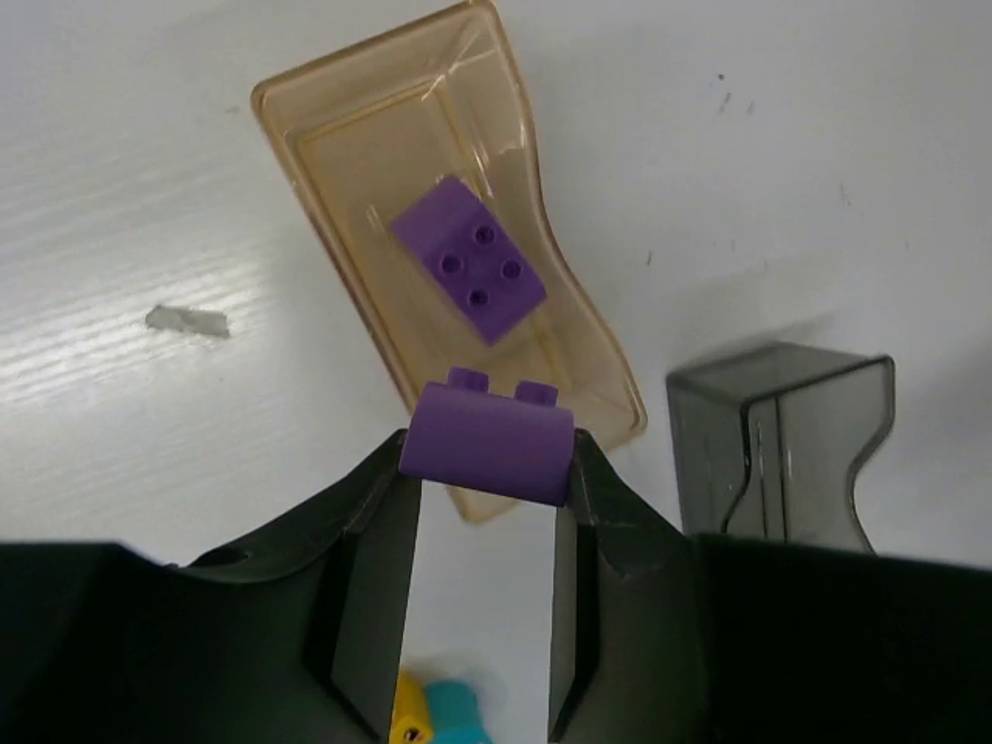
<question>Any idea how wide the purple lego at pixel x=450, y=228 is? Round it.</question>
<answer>0.03 m</answer>
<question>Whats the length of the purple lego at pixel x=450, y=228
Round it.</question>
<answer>0.06 m</answer>
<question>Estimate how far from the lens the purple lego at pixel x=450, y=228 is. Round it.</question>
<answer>0.23 m</answer>
